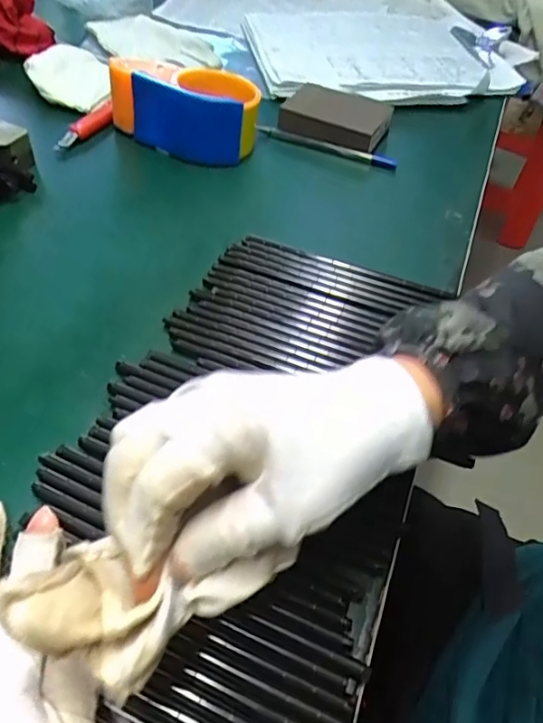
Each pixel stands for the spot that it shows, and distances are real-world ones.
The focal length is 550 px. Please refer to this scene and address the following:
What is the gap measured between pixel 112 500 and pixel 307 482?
72 mm

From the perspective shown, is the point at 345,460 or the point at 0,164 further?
the point at 0,164

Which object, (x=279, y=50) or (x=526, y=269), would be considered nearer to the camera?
(x=526, y=269)

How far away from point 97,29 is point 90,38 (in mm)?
19

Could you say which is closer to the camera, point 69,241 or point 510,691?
point 510,691

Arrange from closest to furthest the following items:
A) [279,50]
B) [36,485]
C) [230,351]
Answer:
[36,485], [230,351], [279,50]

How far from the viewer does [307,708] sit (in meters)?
0.231

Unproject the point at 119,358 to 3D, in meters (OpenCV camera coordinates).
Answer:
(-0.096, -0.002, 0.350)

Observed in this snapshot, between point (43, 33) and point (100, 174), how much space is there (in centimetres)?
24.6

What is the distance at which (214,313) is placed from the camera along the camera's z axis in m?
0.378

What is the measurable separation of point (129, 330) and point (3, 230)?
158 mm

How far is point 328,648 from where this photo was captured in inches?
9.74

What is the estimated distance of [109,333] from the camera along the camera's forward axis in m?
0.367

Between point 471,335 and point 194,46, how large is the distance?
0.592 metres

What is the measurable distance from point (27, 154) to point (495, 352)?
43.5 cm

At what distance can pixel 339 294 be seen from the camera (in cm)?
40.0

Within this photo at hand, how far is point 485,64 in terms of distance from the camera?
2.261 ft

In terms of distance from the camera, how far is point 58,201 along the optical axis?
46.4cm

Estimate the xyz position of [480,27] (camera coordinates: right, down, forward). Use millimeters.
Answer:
(293, -469, 778)

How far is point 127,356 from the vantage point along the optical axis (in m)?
0.351

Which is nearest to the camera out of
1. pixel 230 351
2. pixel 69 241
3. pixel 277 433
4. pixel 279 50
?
pixel 277 433

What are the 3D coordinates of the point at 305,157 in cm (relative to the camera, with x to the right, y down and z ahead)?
(3.3, -20.1, 54.5)

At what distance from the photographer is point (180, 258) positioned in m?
0.426
